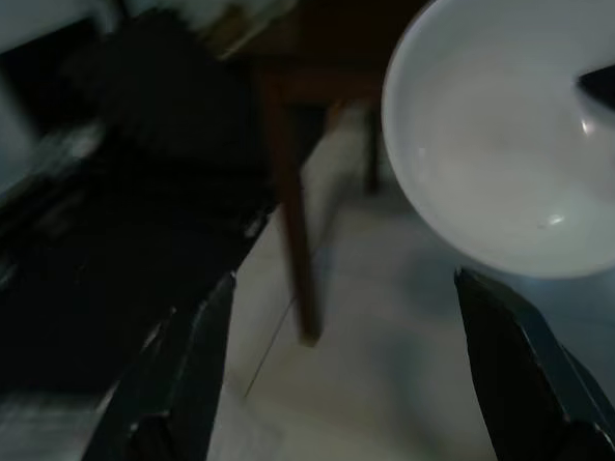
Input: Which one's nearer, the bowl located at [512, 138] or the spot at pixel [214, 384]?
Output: spot at pixel [214, 384]
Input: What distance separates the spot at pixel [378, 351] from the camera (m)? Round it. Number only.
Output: 0.86
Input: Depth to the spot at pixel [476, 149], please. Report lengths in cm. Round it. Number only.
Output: 26
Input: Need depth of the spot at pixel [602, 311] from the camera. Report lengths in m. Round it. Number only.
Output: 0.84
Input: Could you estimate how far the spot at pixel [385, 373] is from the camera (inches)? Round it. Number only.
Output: 33
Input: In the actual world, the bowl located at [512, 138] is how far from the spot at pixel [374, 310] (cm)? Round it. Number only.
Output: 68
